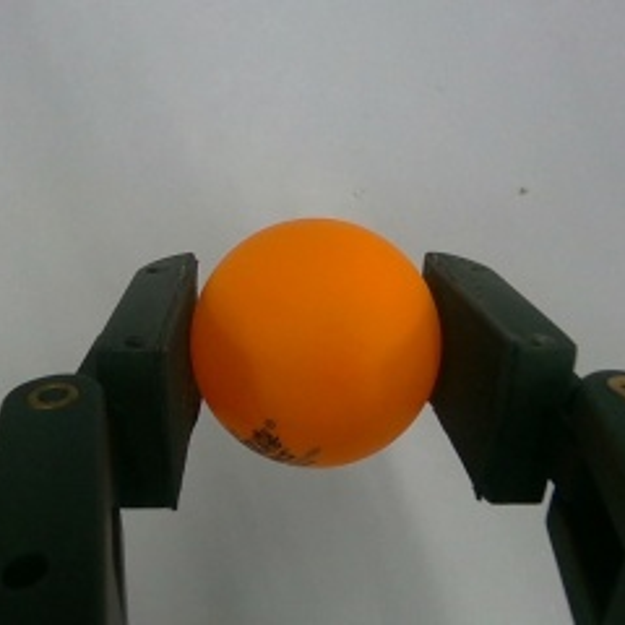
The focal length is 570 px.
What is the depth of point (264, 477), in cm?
17.4
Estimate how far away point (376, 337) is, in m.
0.09
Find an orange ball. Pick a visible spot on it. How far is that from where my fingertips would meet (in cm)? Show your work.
Where the fingertips would meet: at (314, 345), depth ~ 11.2 cm
Orange ball: at (313, 332), depth ~ 8.6 cm
Ahead = object depth - fingertip depth = 8.6 - 11.2 = -2.6 cm
Right of the fingertips ~ -0.2 cm
Down from the fingertips ~ -0.3 cm
Distance = sqrt(ahead**2 + right**2 + down**2) = sqrt((-2.6)**2 + (-0.2)**2 + (-0.3)**2) = 2.6 cm
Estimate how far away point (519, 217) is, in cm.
17.5
